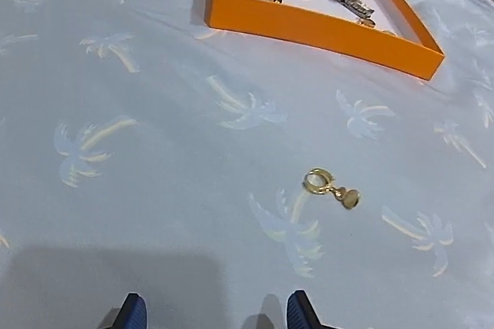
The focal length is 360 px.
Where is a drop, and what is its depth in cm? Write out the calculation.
Pixel: (328, 186)
Edge pixels: (304, 175), (359, 200)
Apparent size = sqrt((359 - 304)^2 + (200 - 175)^2) = 60 px
True size ≈ 3.1 cm
Depth = focal length * true size / apparent size = 360 * 3.1 / 60 = 18.6 cm
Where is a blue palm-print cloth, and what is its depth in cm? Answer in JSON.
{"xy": [41, 121], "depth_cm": 17.3}
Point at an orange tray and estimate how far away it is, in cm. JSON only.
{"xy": [306, 20], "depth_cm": 23.5}
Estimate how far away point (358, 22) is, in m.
0.302
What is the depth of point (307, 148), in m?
0.189
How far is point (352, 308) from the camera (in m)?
0.142
